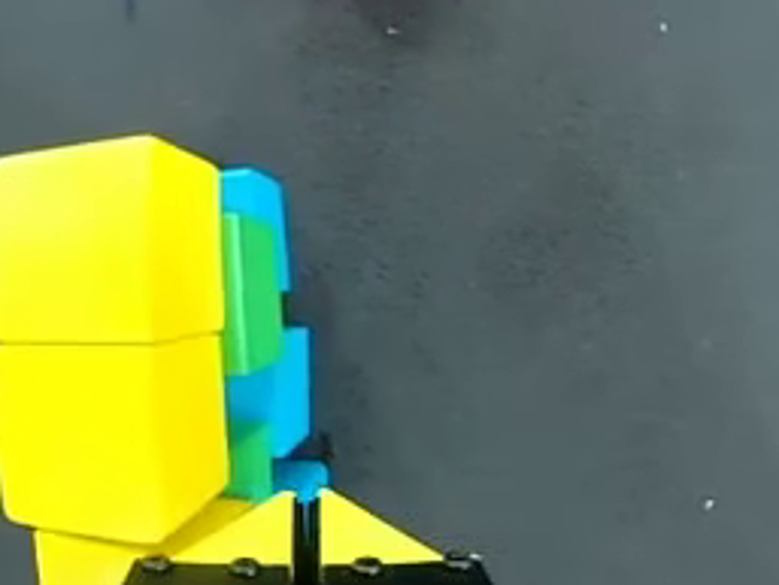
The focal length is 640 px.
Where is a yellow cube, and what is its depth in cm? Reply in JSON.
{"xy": [101, 228], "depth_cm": 8.9}
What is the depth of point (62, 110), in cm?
19.3
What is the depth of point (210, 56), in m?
0.183
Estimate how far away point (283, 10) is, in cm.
17.8
